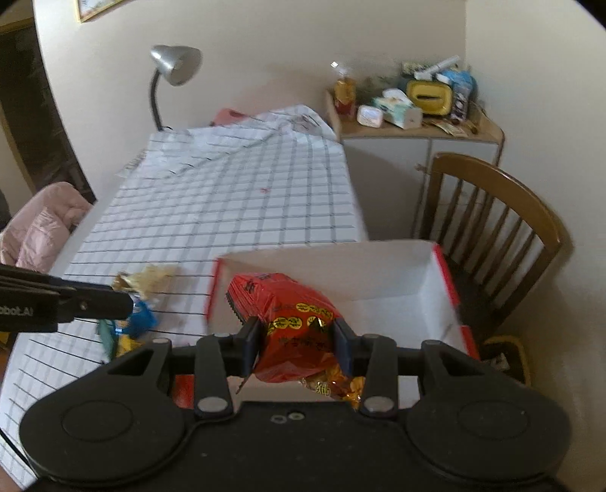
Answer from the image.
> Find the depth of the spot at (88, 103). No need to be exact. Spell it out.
Eight hundred seventy-eight millimetres.
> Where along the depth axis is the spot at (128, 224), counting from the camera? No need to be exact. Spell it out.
Six hundred twenty-four millimetres.
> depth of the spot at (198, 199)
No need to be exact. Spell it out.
Six hundred fifty-eight millimetres.
